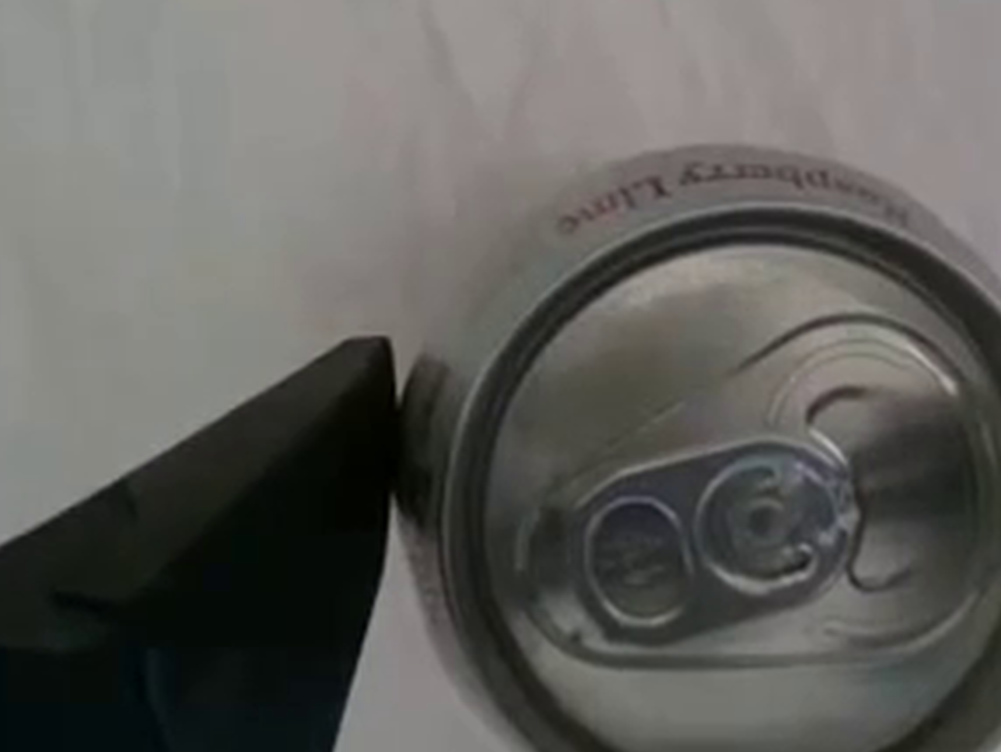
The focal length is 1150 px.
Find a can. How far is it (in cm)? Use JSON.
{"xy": [736, 494], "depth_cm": 8.6}
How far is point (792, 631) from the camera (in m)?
0.088
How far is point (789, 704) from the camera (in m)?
0.089
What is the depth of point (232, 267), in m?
0.202
